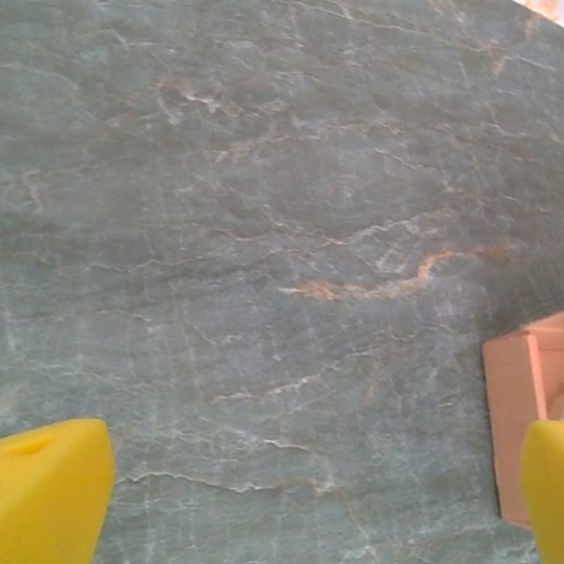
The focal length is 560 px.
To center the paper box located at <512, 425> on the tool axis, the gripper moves 4.4 inches to the right and 6.3 inches down.
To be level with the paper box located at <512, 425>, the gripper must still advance 6.7 inches.
